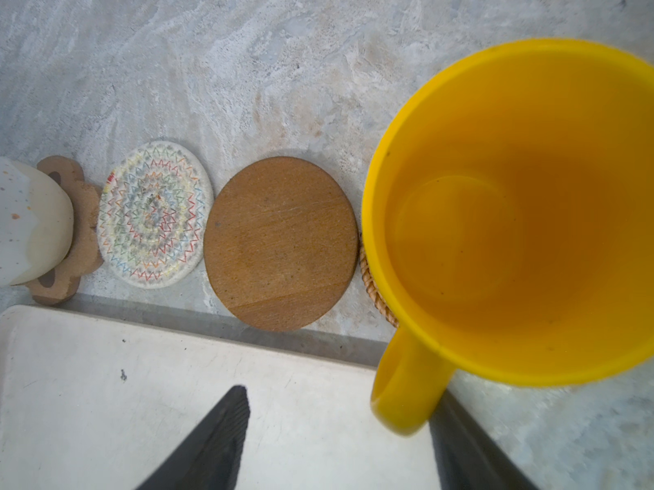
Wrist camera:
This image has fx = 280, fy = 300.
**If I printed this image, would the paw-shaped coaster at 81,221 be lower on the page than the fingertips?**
no

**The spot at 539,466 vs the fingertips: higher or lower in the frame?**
lower

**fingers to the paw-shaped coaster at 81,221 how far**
approximately 256 mm

